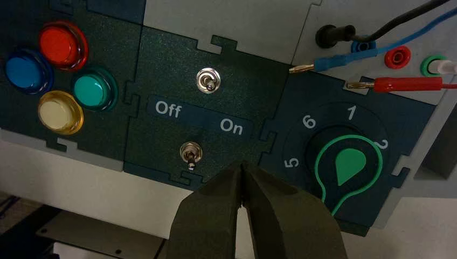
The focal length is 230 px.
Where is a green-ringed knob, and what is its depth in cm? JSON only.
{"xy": [348, 164], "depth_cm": 14.1}
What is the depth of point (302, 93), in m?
0.151
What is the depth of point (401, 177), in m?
0.163
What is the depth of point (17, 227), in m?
0.416
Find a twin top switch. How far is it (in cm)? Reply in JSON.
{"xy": [207, 81], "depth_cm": 15.3}
